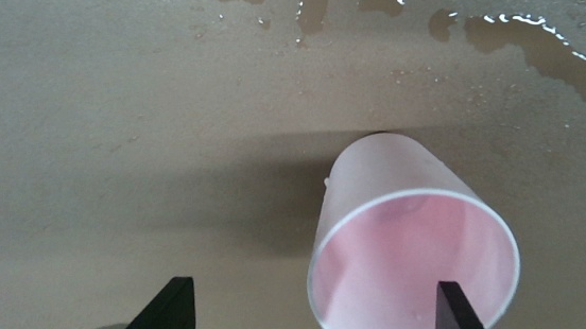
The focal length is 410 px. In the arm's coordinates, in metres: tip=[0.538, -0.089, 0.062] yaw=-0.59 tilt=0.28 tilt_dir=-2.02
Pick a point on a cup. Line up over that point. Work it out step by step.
Cup: pixel (373, 275)
Spot straight below the gripper: (316, 303)
Error right in the picture: about 0.026 m
Error up in the picture: about -0.012 m (measured in the arm's xy plane; from this camera angle, the point appears above the landing spot)
Picture right, in the arm's axes = (cos(yaw), sin(yaw)) = (cos(-0.59), sin(-0.59)) = (0.831, -0.556)
Picture up, in the arm's axes = (-sin(yaw), cos(yaw)) = (0.556, 0.831)
Move = error right * picture right + error up * picture up = 0.026 * (0.831, -0.556) + (-0.012) * (0.556, 0.831) = (0.015, -0.024) m
Target = tip + move = (0.538, -0.089) + (0.015, -0.024) = (0.553, -0.113) m
Length of the move = sqrt(0.015^2 + (-0.024)^2) = 0.028 m
Lined up before moving (within 0.02 m)? 0.028 >= 0.02, so no
